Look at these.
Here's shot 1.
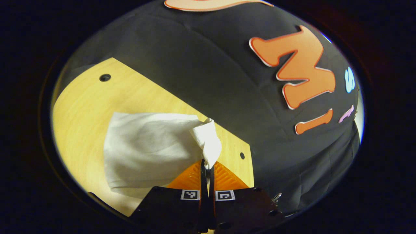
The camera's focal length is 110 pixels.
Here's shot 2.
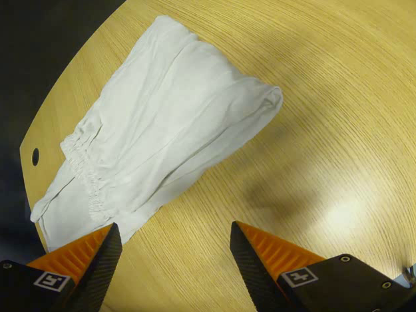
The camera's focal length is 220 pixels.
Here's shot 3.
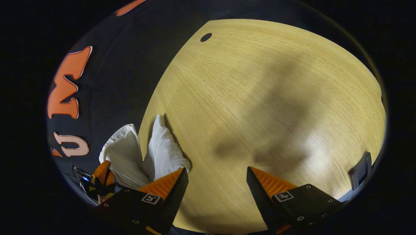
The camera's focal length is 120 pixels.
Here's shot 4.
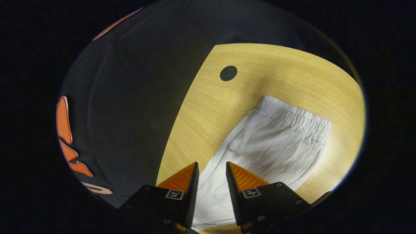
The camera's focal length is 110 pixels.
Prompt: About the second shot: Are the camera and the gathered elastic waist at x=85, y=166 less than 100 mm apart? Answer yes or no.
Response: No.

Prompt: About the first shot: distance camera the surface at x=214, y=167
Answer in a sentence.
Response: That's 119 mm.

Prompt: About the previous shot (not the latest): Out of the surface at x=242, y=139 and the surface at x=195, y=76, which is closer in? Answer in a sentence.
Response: I'd say the surface at x=242, y=139.

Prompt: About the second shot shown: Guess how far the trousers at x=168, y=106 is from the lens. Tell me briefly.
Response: Depth: 217 mm.

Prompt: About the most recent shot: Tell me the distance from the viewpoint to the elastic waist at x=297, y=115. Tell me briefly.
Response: Estimated at 134 mm.

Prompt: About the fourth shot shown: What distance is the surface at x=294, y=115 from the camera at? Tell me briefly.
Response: Around 138 mm.

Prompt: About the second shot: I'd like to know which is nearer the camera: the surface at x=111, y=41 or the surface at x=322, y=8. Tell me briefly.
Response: The surface at x=322, y=8, it seems.

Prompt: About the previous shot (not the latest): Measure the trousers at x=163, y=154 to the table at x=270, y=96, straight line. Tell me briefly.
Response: Estimated: 305 mm.

